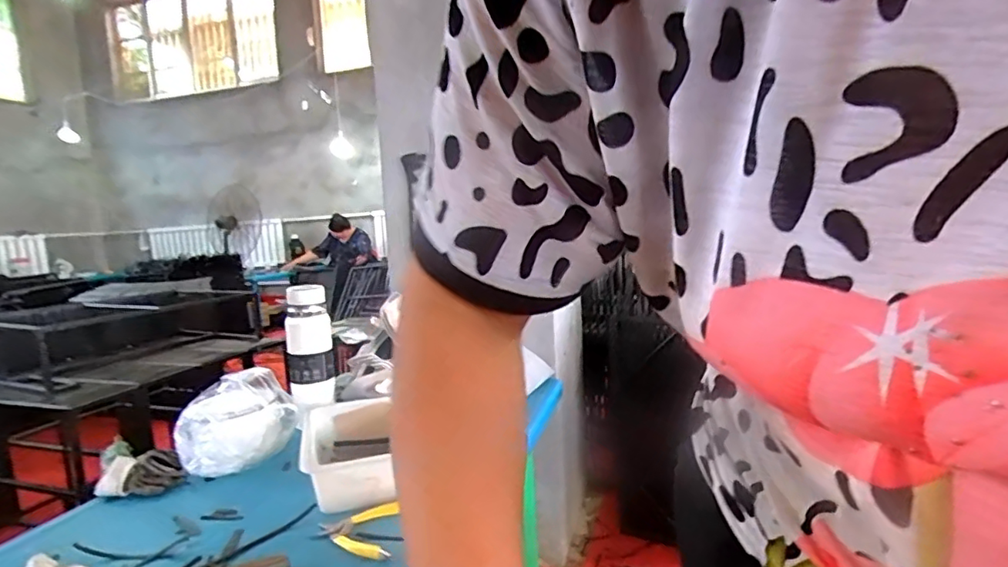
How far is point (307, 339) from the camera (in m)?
1.02
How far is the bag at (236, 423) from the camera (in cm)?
95.0
